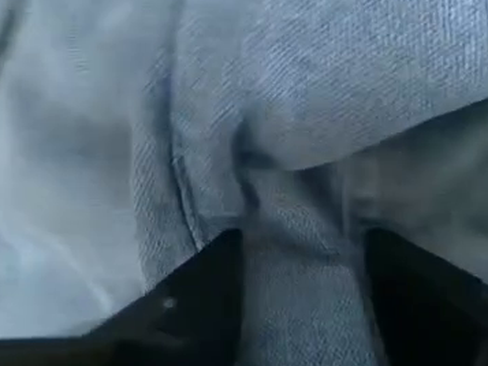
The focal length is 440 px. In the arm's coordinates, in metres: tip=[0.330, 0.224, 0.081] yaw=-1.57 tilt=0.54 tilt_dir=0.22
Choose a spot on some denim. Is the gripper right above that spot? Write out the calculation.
Denim: at (298, 220)
Where the gripper would land: (317, 245)
Gap right in the image ≈ -0.004 m
Gap up in the image ≈ 0.006 m
Image right, in the arm's axes = (cos(yaw), sin(yaw)) = (cos(-1.57), sin(-1.57)) = (0.001, -1.000)
Image up, in the arm's axes = (-sin(yaw), cos(yaw)) = (1.000, 0.001)
Move = gap right × image right + gap up × image up = -0.004 × (0.001, -1.000) + 0.006 × (1.000, 0.001) = (0.006, 0.004) m
Target = tip + move = (0.330, 0.224) + (0.006, 0.004) = (0.336, 0.228) m
Distance to move = √(0.006² + 0.004²) = 0.007 m
Lined up (within 0.02 m)? 0.007 < 0.02, so yes
